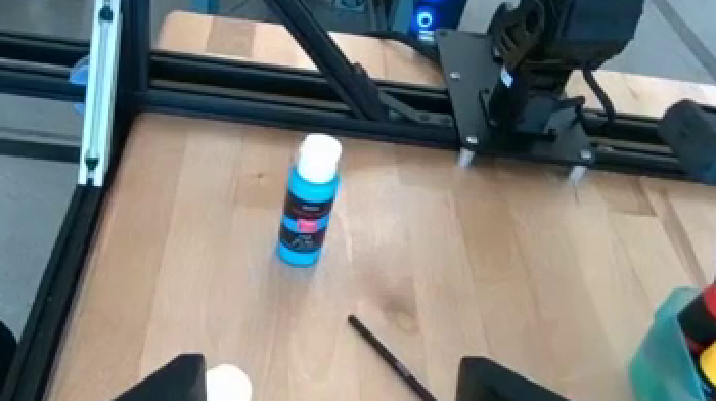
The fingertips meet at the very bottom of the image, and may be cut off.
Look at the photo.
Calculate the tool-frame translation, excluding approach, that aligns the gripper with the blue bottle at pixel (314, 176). The gripper should go 0.013 m to the right and 0.040 m down.
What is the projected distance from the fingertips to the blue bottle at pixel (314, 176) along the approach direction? About 0.337 m along the axis.
